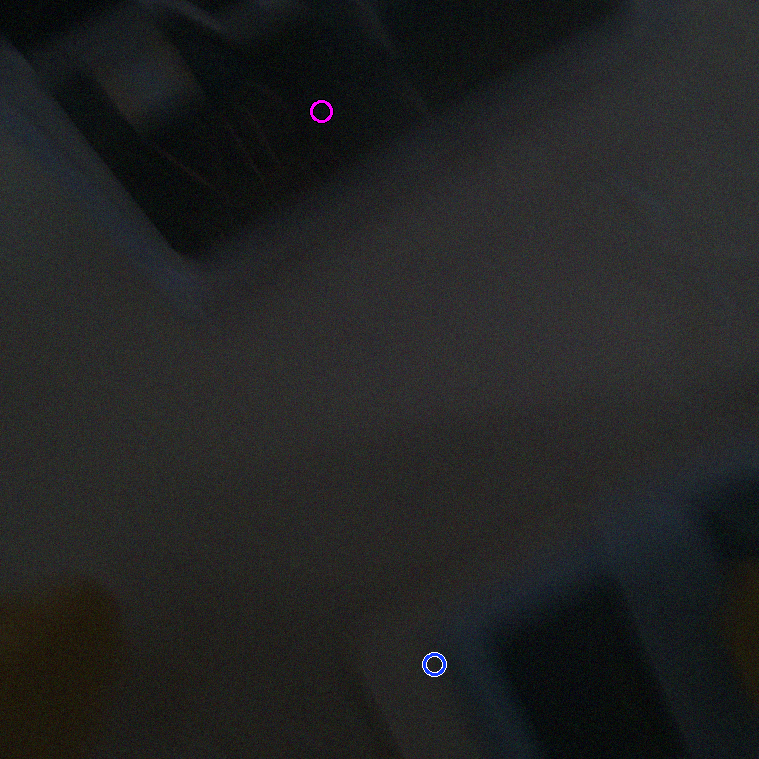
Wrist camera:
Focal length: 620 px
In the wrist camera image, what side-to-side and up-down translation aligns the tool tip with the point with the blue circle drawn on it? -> 3 mm to the right, then 16 mm down
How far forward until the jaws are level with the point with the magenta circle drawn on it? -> 30 mm
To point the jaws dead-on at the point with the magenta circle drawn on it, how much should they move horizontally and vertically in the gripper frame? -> 14 mm to the left, then 67 mm up
